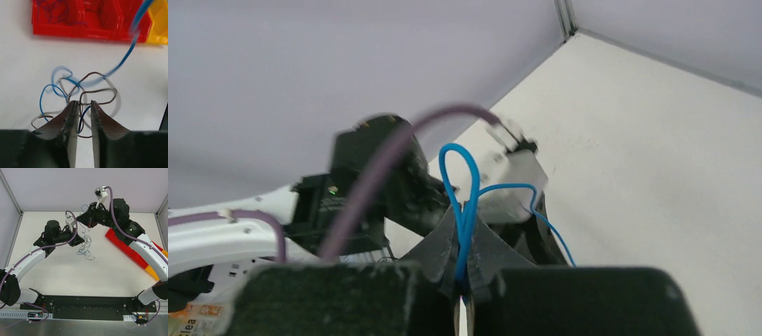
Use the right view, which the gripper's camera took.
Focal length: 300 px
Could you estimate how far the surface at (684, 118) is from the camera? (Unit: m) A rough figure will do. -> About 0.54 m
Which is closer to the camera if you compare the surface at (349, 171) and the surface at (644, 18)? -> The surface at (349, 171)
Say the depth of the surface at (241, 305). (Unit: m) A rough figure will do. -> About 0.03 m
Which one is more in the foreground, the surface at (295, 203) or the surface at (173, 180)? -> The surface at (295, 203)
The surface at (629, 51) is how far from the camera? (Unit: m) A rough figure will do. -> About 0.67 m
